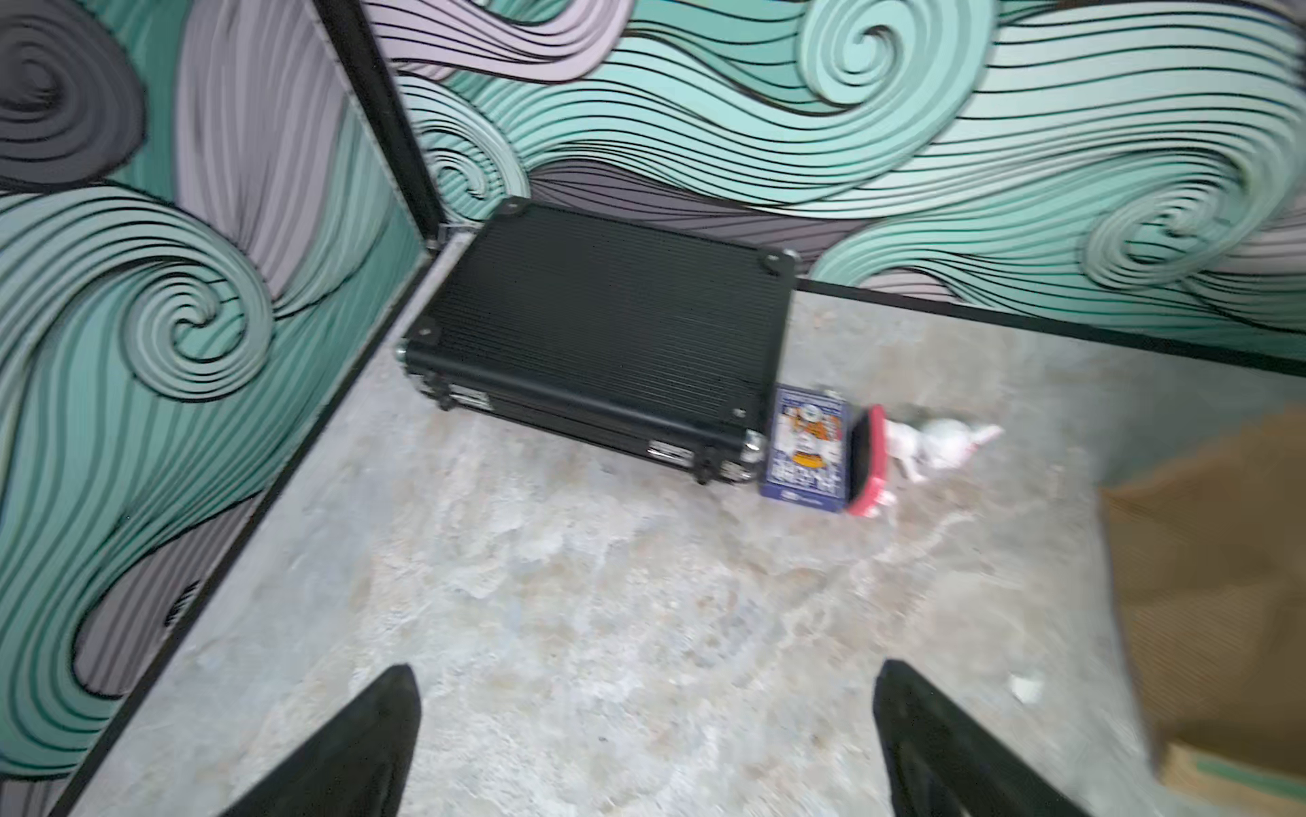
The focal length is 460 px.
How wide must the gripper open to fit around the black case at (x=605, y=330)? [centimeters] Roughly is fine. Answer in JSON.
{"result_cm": 20}
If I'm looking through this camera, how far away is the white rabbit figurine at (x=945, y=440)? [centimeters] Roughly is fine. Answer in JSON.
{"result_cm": 34}
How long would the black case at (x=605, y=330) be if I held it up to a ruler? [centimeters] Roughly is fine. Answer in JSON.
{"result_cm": 29}
